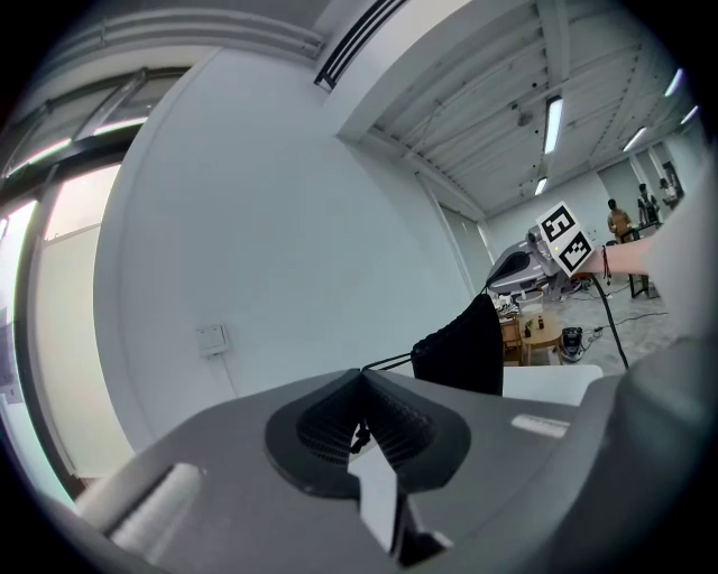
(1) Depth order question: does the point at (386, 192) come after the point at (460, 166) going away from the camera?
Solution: No.
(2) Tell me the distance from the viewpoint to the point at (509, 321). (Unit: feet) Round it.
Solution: 6 feet.
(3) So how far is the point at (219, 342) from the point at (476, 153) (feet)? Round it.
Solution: 11 feet.
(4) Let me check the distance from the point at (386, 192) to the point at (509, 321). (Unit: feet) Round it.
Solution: 7 feet.
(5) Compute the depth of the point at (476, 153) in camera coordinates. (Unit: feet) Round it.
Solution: 6 feet.
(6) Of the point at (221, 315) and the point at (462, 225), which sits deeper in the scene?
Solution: The point at (462, 225).
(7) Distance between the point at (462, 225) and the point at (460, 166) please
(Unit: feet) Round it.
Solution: 4 feet.
